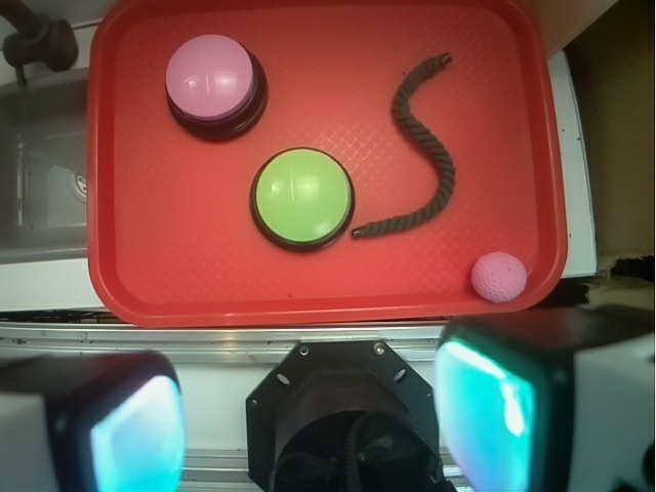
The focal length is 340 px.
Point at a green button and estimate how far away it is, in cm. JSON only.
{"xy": [303, 198], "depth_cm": 26.3}
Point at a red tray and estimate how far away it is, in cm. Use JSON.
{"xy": [205, 287], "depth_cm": 29.5}
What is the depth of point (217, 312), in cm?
28.5
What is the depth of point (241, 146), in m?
0.293
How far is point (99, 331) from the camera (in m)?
0.295
